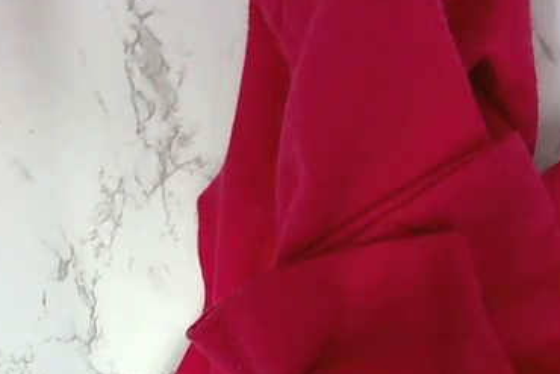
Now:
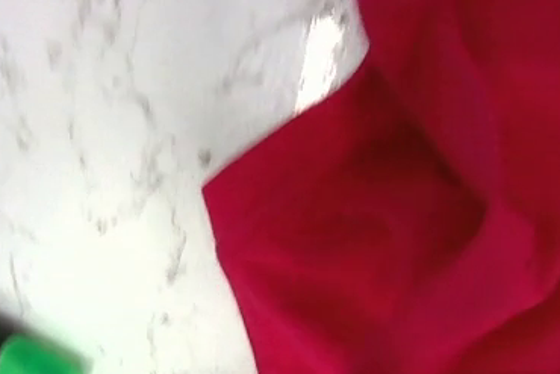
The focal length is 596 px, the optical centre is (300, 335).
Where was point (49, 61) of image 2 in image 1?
out of view
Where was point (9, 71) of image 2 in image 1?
out of view
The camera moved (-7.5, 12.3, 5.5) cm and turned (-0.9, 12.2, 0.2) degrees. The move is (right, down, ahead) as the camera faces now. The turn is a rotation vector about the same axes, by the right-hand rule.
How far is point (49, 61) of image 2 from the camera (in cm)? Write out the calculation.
Same point in image 1: out of view, so can't triangulate
Depth ~ 19.7 cm
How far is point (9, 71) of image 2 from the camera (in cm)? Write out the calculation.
Same point in image 1: out of view, so can't triangulate
Depth ~ 20.1 cm
